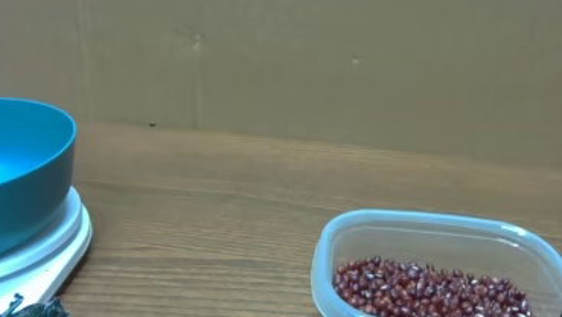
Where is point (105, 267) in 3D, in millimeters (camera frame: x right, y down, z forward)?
(-136, 85, 398)

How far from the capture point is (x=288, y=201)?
49.8 cm

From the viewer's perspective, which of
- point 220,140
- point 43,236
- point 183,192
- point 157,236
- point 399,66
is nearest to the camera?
point 43,236

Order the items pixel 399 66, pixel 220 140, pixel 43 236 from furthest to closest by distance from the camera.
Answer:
pixel 220 140
pixel 399 66
pixel 43 236

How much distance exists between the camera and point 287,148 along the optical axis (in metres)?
0.611

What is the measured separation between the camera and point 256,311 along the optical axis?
36.0 centimetres

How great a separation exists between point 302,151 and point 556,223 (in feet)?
0.950

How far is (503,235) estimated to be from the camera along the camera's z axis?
0.333 metres

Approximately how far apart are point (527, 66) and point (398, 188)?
8.23 inches

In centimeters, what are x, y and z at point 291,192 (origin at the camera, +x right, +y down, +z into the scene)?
(1.2, 3.5, 51.4)

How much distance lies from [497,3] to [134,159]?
0.438 metres

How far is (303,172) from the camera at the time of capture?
554mm

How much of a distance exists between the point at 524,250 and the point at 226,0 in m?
0.415

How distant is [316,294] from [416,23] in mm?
378

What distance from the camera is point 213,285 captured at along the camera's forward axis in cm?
38.4

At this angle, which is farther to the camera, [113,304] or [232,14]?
[232,14]

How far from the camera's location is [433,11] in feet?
1.769

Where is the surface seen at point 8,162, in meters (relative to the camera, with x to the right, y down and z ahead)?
(-0.227, 0.003, 0.428)

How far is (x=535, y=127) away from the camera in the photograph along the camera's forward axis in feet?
1.900

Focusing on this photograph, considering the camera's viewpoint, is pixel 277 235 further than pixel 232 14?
No

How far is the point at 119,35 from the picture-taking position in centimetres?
61.2

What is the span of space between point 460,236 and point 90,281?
275mm
